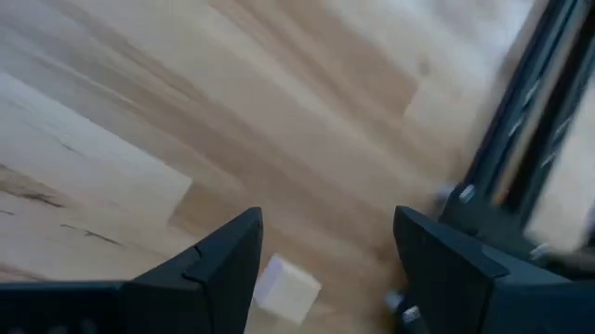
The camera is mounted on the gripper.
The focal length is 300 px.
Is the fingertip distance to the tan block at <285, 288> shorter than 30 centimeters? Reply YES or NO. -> YES
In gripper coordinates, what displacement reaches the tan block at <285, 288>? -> left by 2.5 centimeters, down by 11.6 centimeters and forward by 9.3 centimeters
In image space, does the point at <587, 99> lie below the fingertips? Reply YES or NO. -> NO
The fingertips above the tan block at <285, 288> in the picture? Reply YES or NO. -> YES
